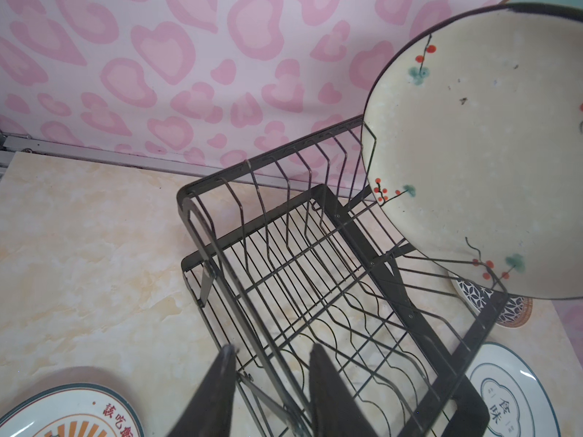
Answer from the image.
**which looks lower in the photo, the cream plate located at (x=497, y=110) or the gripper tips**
the gripper tips

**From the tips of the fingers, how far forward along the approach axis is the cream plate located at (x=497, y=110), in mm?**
122 mm

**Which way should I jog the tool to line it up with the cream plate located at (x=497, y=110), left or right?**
right

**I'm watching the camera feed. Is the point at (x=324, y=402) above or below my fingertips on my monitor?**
below

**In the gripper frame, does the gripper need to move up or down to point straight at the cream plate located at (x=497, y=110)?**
up

